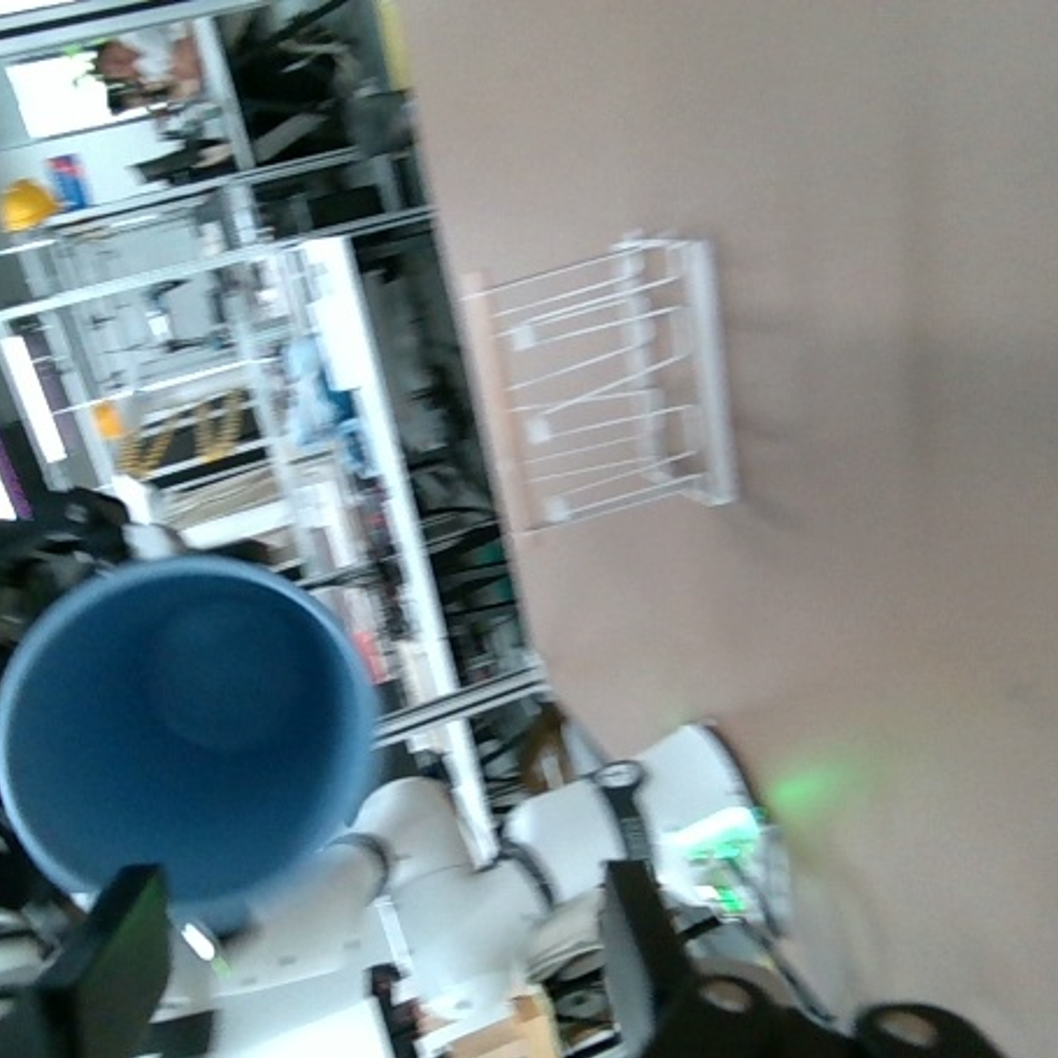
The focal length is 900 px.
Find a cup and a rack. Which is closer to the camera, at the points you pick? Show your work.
Cup: pixel (180, 731), depth ≈ 21.7 cm
Rack: pixel (610, 384), depth ≈ 98.7 cm
Depths: 21.7 < 98.7
Answer: cup
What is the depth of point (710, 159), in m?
0.70
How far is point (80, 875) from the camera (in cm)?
18.0
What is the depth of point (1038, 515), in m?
0.50
